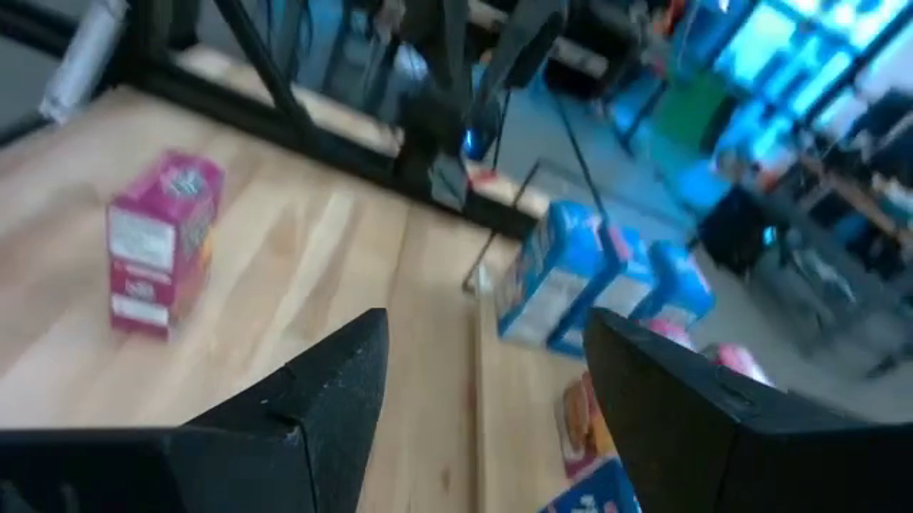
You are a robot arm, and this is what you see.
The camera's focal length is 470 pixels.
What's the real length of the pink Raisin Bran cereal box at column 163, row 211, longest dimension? 13.3 centimetres
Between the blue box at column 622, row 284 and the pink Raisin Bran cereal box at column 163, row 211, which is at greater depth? the blue box
